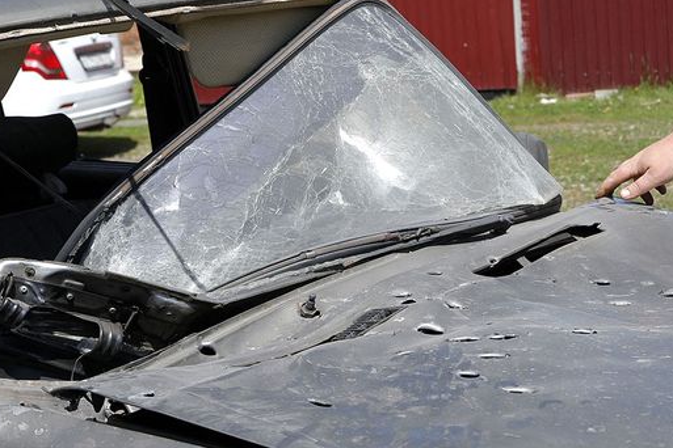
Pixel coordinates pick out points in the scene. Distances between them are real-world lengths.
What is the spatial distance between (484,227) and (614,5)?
1199cm

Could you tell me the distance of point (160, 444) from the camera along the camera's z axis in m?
2.52

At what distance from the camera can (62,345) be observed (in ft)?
10.0

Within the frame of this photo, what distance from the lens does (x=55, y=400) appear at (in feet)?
8.97

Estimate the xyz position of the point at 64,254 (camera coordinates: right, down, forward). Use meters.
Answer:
(-0.53, 0.06, 3.22)

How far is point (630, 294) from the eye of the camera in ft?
10.5

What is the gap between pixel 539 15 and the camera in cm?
1523

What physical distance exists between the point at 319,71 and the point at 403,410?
1.35 m

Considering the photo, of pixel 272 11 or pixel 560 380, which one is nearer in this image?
pixel 560 380

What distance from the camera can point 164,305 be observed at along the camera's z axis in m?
2.99

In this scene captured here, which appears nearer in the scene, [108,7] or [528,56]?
[108,7]

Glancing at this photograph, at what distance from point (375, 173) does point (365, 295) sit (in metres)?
0.53

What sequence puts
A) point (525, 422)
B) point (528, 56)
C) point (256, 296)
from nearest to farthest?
point (525, 422) < point (256, 296) < point (528, 56)

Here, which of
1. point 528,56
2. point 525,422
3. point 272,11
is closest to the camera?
point 525,422

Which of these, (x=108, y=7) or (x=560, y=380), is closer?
(x=560, y=380)

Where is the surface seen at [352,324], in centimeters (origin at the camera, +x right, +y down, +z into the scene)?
(3, 19, 297)

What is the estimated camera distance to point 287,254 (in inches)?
130

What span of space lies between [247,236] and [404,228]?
36 centimetres

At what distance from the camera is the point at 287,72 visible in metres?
3.67

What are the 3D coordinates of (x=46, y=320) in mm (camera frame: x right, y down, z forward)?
(-536, 180, 3047)

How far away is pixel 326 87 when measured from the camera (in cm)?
369

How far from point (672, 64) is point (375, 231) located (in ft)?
40.0

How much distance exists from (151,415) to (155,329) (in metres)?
0.42
